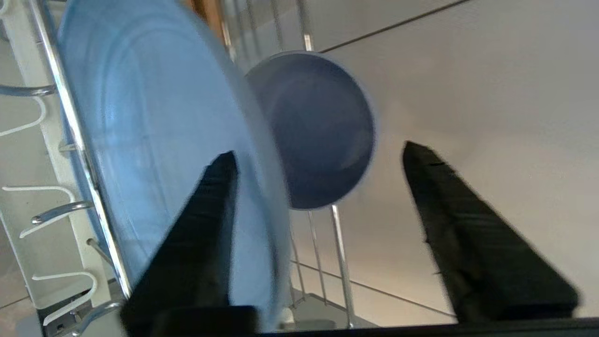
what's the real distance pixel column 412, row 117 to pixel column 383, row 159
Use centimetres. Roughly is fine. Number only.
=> 6
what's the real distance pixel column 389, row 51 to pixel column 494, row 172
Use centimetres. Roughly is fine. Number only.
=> 15
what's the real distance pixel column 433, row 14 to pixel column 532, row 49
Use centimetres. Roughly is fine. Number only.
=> 8
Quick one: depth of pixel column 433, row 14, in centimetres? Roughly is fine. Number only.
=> 26
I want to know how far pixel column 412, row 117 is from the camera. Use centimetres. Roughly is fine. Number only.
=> 30
